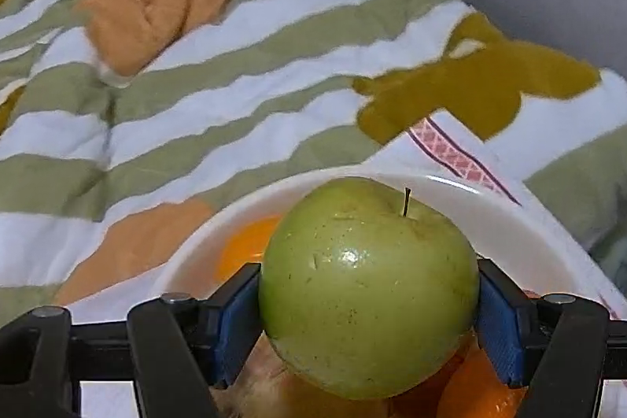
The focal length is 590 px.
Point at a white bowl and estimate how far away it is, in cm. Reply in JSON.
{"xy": [494, 223], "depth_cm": 27.3}
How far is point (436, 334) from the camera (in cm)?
12.3
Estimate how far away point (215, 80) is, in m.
0.693
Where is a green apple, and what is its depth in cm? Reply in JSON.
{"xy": [367, 283], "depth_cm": 12.0}
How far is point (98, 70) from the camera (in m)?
0.663
